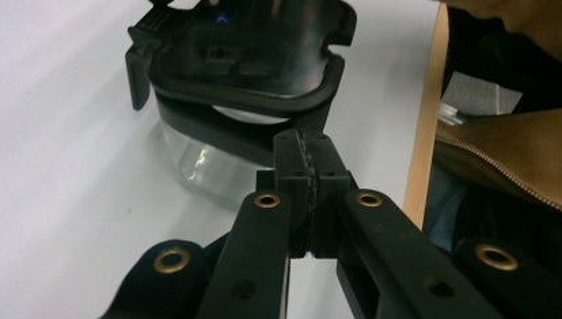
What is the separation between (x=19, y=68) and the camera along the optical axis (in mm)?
201

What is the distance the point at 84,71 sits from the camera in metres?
0.211

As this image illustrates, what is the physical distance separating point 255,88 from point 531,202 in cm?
26.4

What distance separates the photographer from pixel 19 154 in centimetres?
17.3

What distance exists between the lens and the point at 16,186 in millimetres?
165

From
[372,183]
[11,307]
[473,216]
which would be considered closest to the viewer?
[11,307]

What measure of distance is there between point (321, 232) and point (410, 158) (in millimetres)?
188

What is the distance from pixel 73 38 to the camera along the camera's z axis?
0.734 feet

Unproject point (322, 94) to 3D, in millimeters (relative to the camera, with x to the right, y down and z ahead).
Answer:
(16, -26, 117)

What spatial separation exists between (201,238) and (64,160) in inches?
3.81

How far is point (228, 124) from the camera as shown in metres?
0.118

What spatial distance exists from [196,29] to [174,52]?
0.017 metres

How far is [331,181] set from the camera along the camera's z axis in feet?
0.262

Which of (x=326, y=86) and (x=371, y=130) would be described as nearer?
(x=326, y=86)

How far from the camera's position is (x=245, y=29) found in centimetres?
13.3

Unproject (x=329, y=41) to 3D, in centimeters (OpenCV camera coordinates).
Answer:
(2.1, -5.2, 13.1)

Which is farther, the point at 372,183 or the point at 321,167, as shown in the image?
the point at 372,183

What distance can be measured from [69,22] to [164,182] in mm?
162

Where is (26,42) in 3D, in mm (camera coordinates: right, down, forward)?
(-186, -85, 212)

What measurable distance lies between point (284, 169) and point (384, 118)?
19.9 centimetres

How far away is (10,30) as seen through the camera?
21.4cm

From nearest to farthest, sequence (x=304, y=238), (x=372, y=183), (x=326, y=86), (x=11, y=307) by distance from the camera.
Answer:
(x=304, y=238)
(x=326, y=86)
(x=11, y=307)
(x=372, y=183)
